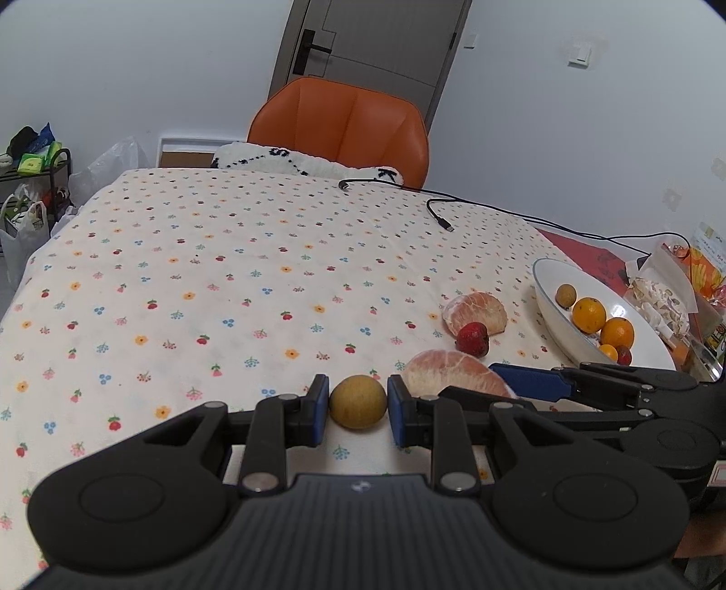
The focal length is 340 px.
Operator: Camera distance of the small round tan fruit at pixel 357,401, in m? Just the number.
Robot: 0.150
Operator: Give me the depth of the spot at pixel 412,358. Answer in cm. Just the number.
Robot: 20.3
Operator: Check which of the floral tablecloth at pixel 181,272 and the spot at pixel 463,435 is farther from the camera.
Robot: floral tablecloth at pixel 181,272
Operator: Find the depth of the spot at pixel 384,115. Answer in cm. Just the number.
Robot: 82.3
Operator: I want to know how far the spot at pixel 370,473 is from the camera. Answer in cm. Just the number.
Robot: 14.3
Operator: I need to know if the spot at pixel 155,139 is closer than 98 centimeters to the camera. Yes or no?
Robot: No.
